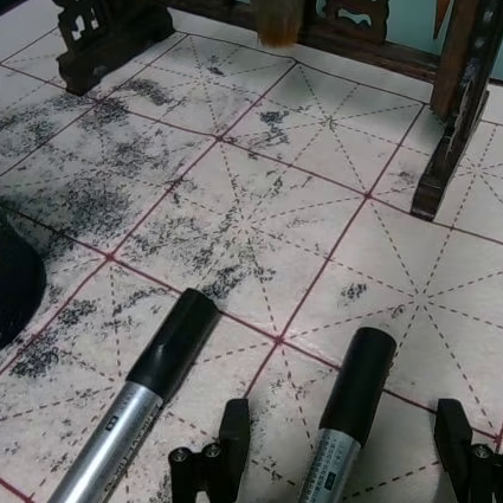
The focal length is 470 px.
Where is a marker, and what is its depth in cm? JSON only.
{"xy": [162, 366], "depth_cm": 18.7}
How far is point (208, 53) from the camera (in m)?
0.347
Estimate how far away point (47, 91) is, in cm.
32.1
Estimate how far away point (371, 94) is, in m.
0.320
